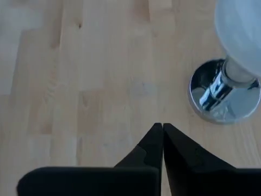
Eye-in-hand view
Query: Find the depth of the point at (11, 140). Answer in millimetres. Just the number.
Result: 299
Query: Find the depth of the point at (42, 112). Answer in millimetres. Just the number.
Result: 303
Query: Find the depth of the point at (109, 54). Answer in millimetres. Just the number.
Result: 312
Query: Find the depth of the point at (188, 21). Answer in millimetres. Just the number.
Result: 302
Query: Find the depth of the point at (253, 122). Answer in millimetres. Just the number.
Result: 235
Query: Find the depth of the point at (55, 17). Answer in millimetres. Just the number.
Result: 361
